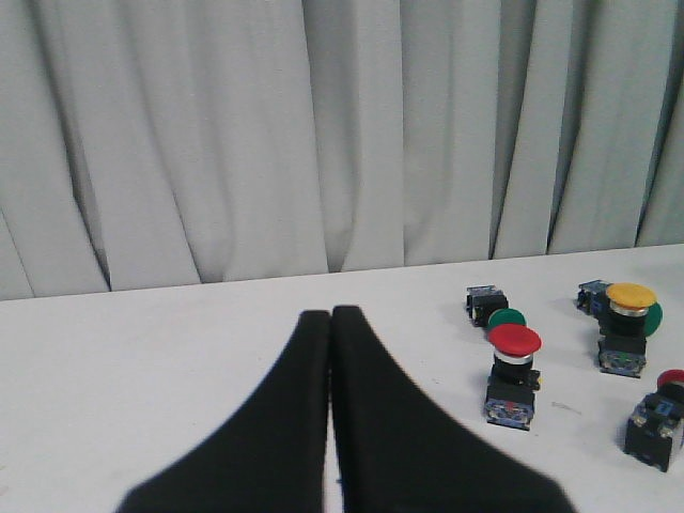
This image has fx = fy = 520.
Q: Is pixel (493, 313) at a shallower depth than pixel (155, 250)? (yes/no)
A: Yes
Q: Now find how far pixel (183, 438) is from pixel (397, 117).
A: approx 40.1 cm
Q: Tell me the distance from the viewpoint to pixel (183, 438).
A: Its depth is about 42.1 cm.
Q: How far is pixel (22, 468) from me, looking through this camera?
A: The camera is 40.1 cm from pixel (22, 468).
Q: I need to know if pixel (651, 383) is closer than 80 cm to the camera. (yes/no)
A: Yes
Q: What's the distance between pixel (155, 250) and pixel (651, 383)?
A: They're about 54.5 cm apart.
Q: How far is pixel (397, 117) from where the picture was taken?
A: 60.9 cm.
